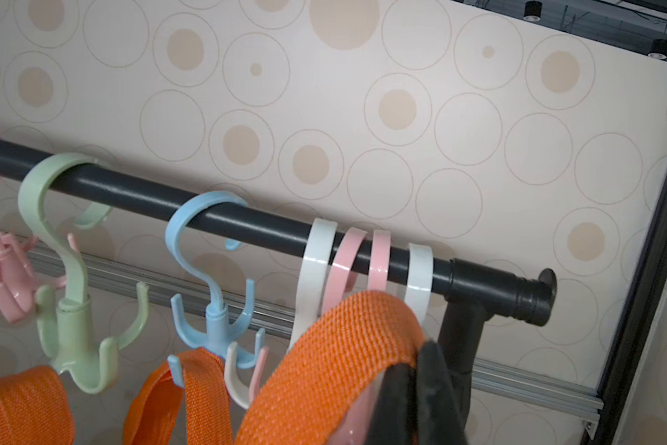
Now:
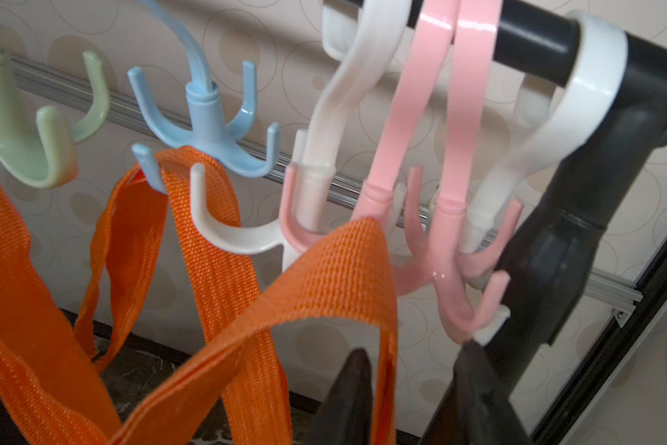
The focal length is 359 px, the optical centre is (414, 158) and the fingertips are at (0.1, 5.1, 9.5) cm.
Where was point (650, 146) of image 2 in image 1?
[481, 321]
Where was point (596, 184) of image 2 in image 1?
[457, 348]
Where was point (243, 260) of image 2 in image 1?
[228, 443]
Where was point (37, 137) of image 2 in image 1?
[98, 357]
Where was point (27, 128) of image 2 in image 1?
[93, 348]
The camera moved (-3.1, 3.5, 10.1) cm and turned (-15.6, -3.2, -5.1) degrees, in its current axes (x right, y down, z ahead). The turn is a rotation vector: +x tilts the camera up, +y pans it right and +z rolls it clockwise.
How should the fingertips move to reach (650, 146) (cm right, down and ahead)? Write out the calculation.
Match in image 1: (481, 321)
Lens distortion: small
Without the rotation = (481, 321) rotated by (15.6, 3.2, 5.1) degrees = (486, 220)
Disparity in x = 486 − 650 = -164 px
Pixels from centre = 486 − 414 = 72 px
Depth = (focal length × move right − pixels from centre × move ahead) ÷ disparity = (359 × (-3.1) − 72 × 10.1) ÷ (-164) = (-1112.9 − 727.2) ÷ (-164) = -1840.1 ÷ (-164) = 11.2 cm
Right of the camera = (x − centre x) × depth ÷ focal length = (650 − 414) × 11.2 ÷ 359 = 7.4 cm
Down from the camera = (y − centre y) × depth ÷ focal length = (146 − 158) × 11.2 ÷ 359 = -0.4 cm
Offset = (right, down, depth) − fingertips = (7.4, -0.4, 11.2) − (0.1, 5.1, 9.5) = (7.3, -5.5, 1.7) cm
Would the fingertips close on that exact spot? no
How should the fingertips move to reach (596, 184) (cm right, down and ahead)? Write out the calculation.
Match in image 1: (457, 348)
Lens distortion: small
Without the rotation = (457, 348) rotated by (15.6, 3.2, 5.1) degrees = (461, 241)
Disparity in x = 461 − 596 = -135 px
Pixels from centre = 461 − 414 = 47 px
Depth = (focal length × move right − pixels from centre × move ahead) ÷ disparity = (359 × (-3.1) − 47 × 10.1) ÷ (-135) = (-1112.9 − 474.7) ÷ (-135) = -1587.6 ÷ (-135) = 11.8 cm
Right of the camera = (x − centre x) × depth ÷ focal length = (596 − 414) × 11.8 ÷ 359 = 6.0 cm
Down from the camera = (y − centre y) × depth ÷ focal length = (184 − 158) × 11.8 ÷ 359 = 0.9 cm
Offset = (right, down, depth) − fingertips = (6.0, 0.9, 11.8) − (0.1, 5.1, 9.5) = (5.9, -4.2, 2.3) cm
Would the fingertips close on that exact spot? no
